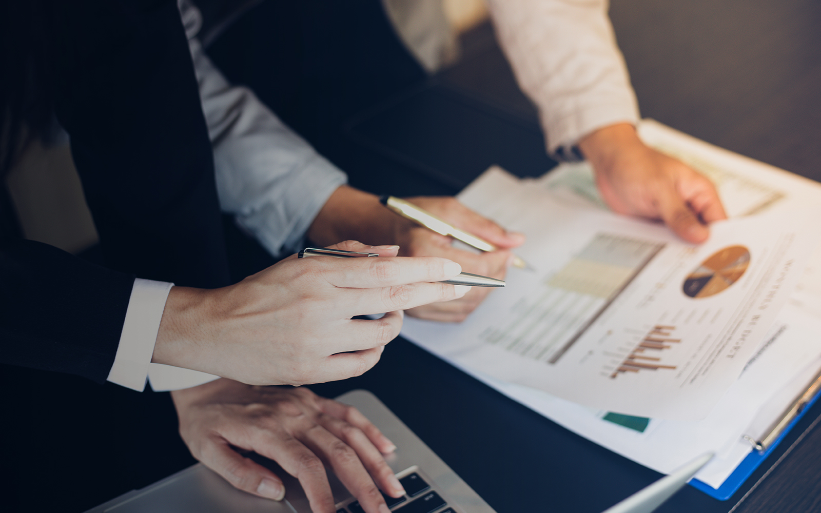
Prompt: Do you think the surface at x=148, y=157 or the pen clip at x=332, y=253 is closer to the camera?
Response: The pen clip at x=332, y=253.

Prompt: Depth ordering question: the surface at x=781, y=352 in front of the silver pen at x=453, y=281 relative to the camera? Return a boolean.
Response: False

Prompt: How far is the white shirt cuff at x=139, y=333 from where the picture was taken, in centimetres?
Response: About 43.4 centimetres.

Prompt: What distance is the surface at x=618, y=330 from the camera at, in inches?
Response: About 21.0 inches.

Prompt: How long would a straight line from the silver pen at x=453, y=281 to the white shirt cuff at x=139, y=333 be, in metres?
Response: About 0.178 metres.

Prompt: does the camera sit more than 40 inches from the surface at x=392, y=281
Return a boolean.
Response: False

